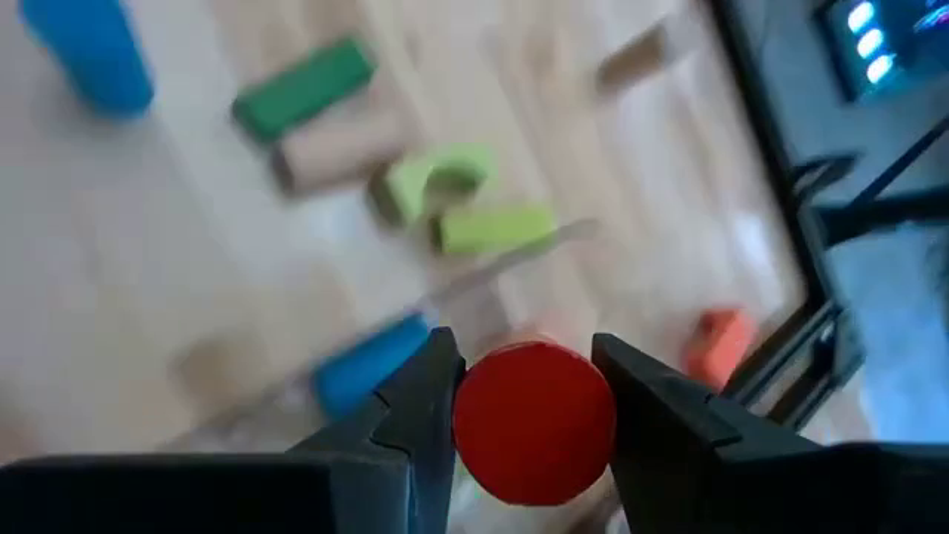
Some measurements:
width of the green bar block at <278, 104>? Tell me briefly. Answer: The green bar block at <278, 104>: about 2.5 cm.
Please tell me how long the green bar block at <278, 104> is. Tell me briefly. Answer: Roughly 7.3 cm.
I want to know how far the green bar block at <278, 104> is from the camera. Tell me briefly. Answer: I'd estimate 23.9 cm.
